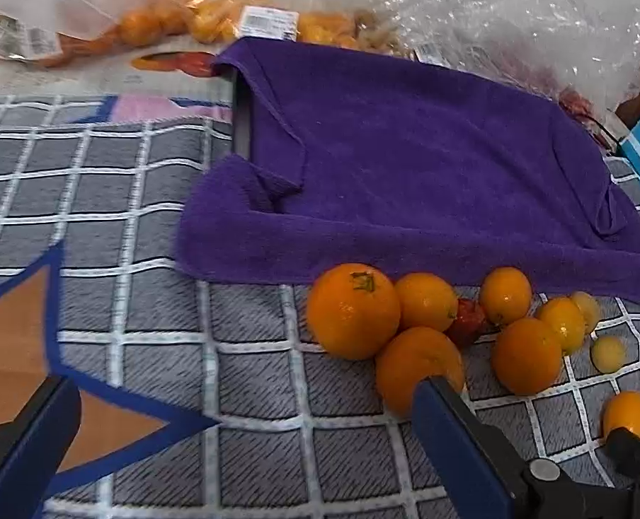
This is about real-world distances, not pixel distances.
Between pixel (x=158, y=380) and pixel (x=67, y=100), the distance is 23.4 centimeters.
The z-distance from the camera to pixel (x=270, y=477) is 15.4 centimeters.
The distance from the camera to pixel (x=1, y=406) is 13.9 centimeters.
